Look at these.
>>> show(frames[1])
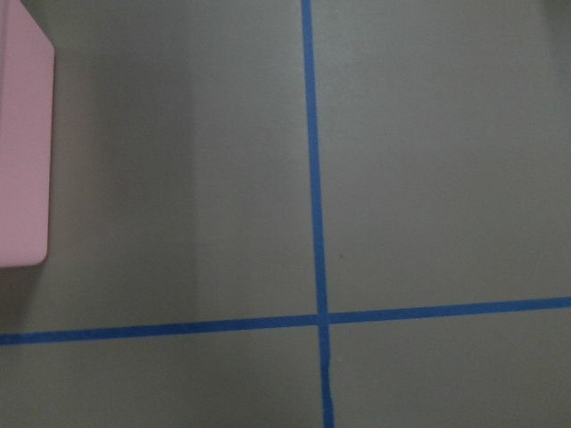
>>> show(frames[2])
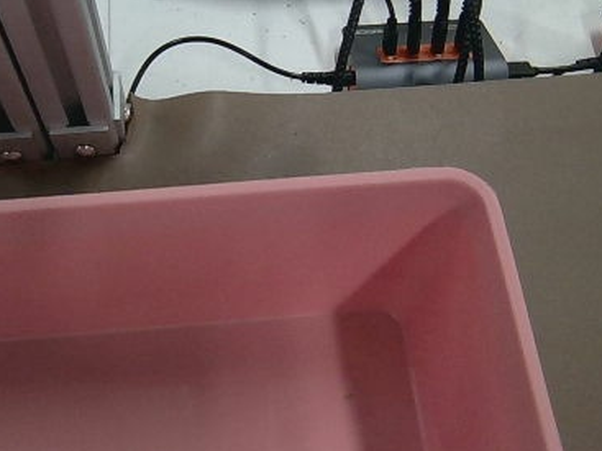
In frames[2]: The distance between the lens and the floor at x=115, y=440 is 11.4 inches.
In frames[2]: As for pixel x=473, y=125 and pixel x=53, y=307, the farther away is pixel x=473, y=125.
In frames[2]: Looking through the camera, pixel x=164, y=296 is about 11.2 inches away.
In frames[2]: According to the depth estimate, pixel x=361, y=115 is 14.5 inches from the camera.
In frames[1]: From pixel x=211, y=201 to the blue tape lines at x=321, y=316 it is 5.9 inches.
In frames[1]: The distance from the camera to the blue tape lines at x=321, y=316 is 15.0 inches.
